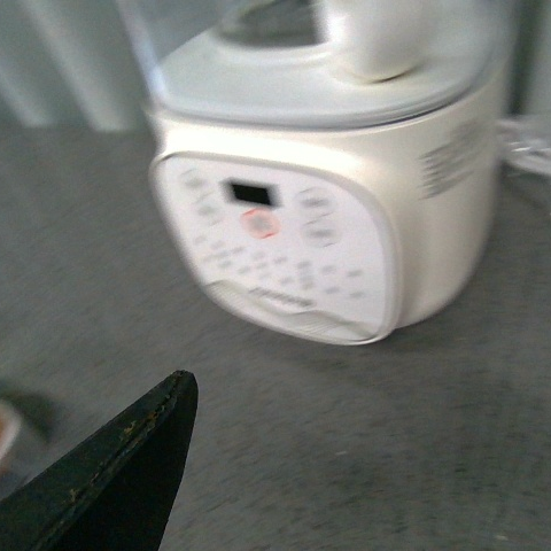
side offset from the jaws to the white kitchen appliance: Left 1.4cm
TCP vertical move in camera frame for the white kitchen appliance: Up
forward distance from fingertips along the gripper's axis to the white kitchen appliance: 12.9cm
